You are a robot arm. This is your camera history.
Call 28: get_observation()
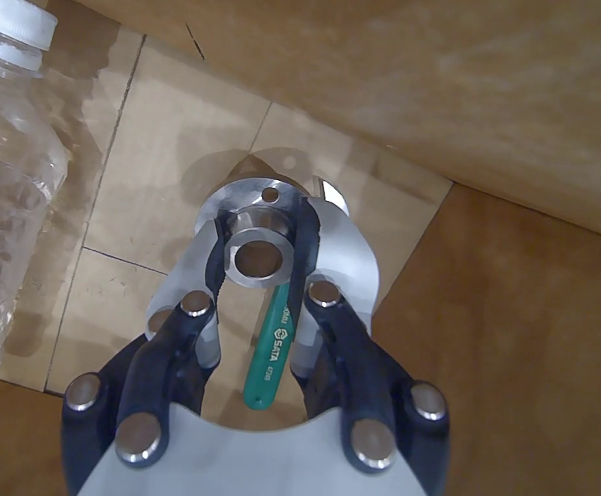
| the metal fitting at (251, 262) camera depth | 125 mm |
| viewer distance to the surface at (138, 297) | 169 mm |
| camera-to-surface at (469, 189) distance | 171 mm |
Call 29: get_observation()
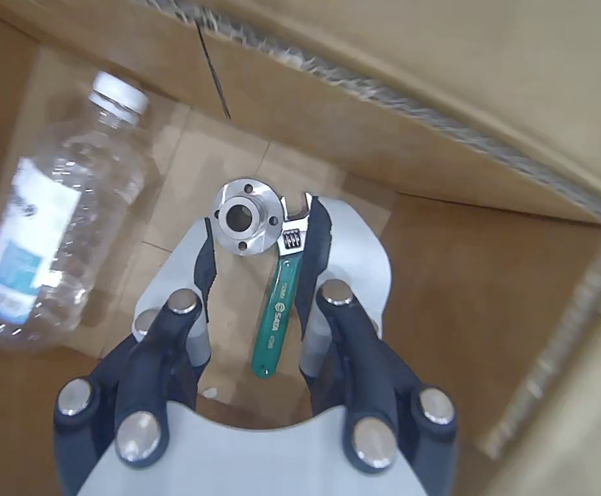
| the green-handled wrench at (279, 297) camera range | 247 mm |
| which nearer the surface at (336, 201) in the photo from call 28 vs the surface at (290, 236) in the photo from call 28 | The surface at (290, 236) in the photo from call 28 |
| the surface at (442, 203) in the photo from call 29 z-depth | 201 mm |
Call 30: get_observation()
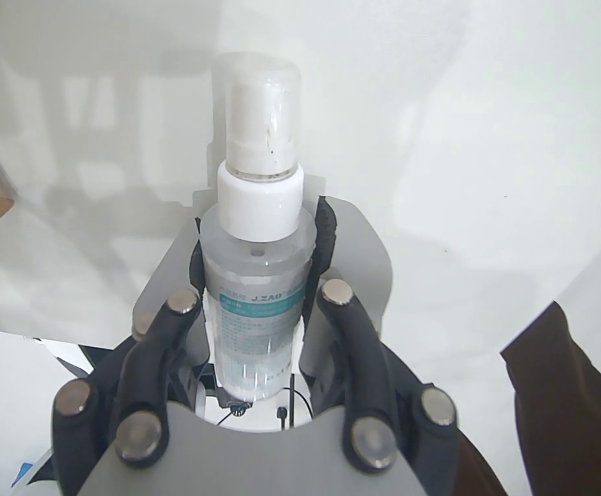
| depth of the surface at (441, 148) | 107 mm |
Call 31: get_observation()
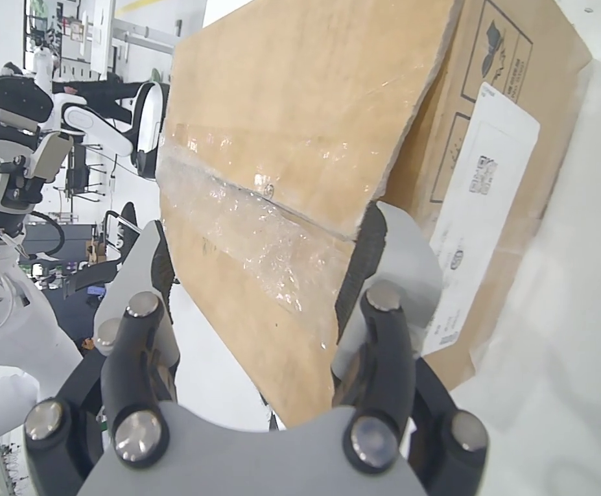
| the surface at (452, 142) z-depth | 122 mm |
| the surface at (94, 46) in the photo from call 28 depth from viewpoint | 117 mm |
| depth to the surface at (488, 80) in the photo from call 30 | 93 mm |
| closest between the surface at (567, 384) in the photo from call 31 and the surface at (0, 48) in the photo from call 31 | The surface at (567, 384) in the photo from call 31 |
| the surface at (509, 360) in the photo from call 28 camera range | 124 mm |
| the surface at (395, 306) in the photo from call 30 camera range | 161 mm |
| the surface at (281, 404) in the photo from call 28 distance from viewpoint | 220 mm |
